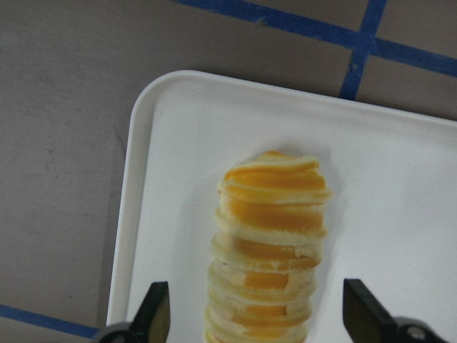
**Question:** To find the white tray seen at (400,214) in a copy of this photo rotated 180 degrees, should you look on the left or right?
**Answer:** left

**Question:** On which side should I place a label so it sits over the white tray seen at (400,214), left or right?
**Answer:** right

